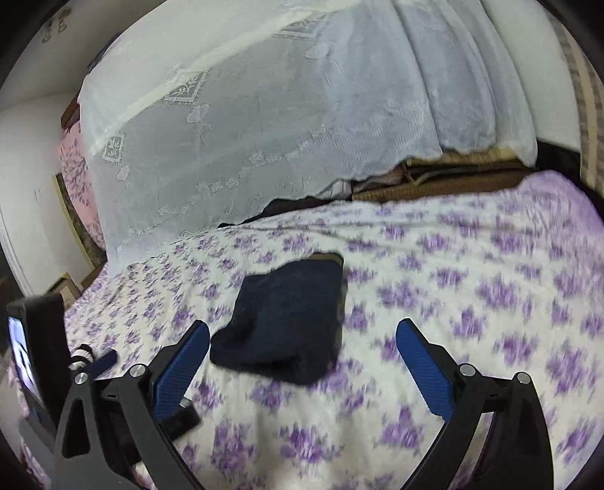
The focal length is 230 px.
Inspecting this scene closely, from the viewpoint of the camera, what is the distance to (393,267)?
38.3 centimetres

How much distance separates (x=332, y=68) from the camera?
0.499 metres

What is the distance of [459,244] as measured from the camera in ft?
1.181

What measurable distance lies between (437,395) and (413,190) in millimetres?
668

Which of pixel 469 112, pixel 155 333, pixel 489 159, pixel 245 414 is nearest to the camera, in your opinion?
pixel 245 414

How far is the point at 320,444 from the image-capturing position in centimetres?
16.8

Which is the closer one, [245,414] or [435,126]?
[245,414]

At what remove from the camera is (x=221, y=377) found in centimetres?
27.2

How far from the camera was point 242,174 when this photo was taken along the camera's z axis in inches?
28.80

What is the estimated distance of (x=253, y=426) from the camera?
198mm

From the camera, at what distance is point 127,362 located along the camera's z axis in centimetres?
31.6

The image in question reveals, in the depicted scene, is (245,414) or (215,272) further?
(215,272)

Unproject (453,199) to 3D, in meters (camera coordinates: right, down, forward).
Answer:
(0.361, -0.136, 0.462)

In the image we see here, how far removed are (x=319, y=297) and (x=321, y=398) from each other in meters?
0.140

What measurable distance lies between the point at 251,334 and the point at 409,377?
8.17 inches

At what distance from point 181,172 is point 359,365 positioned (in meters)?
0.837

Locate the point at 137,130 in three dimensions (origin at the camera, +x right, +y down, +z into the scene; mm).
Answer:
(-663, -499, 637)
